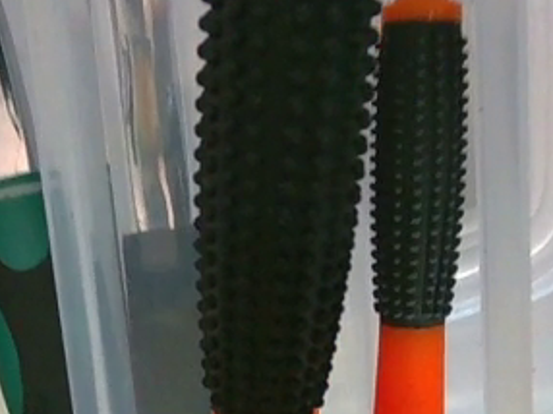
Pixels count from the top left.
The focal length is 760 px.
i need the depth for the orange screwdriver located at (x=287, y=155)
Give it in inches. Around 2.7 inches
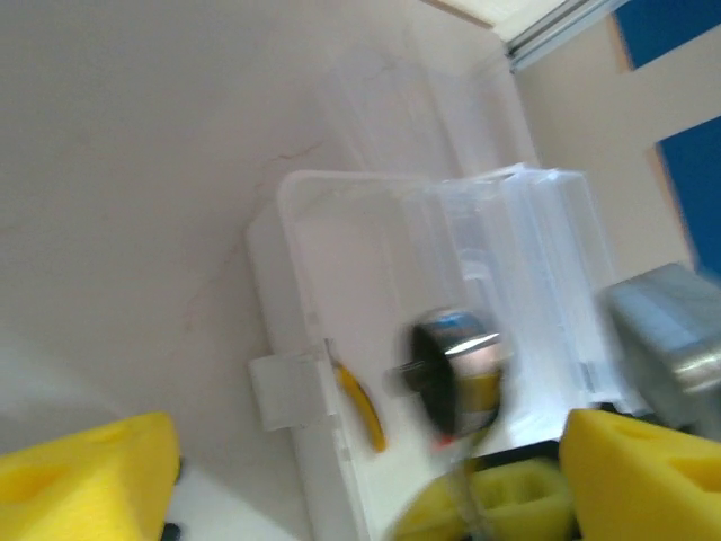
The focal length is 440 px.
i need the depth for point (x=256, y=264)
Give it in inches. Around 12.7 inches
